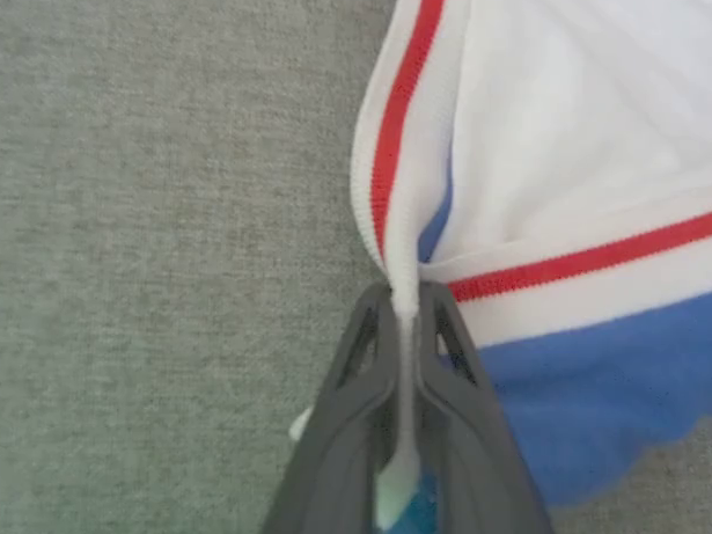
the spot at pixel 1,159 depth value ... 0.108m
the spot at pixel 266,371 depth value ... 0.106m
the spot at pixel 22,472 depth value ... 0.097m
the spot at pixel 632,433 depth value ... 0.103m
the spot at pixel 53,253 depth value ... 0.105m
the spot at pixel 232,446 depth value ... 0.102m
